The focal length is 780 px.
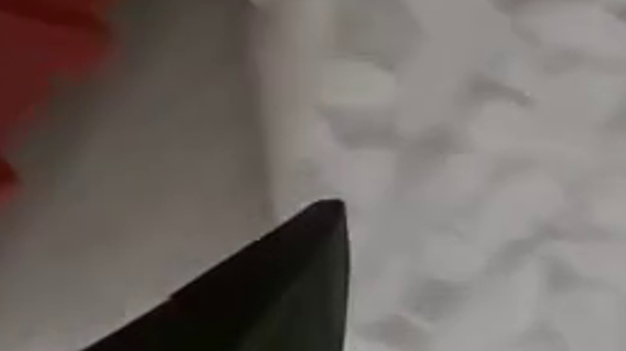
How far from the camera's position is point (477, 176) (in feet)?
0.519

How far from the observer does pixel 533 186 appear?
0.155m

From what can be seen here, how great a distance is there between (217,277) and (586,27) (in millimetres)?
101

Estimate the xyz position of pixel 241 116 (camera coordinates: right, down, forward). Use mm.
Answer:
(-14, -13, 169)

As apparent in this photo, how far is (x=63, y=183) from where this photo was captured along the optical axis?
0.178m

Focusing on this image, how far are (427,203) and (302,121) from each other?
31 millimetres

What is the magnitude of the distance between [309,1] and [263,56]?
1.5 cm

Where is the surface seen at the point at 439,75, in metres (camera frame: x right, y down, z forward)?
(0.026, -0.021, 0.159)

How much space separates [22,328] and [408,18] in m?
0.106

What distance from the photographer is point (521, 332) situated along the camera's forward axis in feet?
0.516

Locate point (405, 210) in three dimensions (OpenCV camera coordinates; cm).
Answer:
(2.0, 0.7, 16.2)

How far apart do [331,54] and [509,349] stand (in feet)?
0.233

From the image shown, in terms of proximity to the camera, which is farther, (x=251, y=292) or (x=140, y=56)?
(x=140, y=56)

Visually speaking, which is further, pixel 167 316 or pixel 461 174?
pixel 461 174

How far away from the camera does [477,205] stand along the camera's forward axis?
0.158 metres

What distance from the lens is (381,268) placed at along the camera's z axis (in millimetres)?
164

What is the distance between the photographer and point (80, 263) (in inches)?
7.02

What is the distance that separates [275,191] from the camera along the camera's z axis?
168 mm

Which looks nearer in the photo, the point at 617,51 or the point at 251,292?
the point at 251,292

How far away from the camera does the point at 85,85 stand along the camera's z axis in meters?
0.176

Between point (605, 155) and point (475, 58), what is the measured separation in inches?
1.30
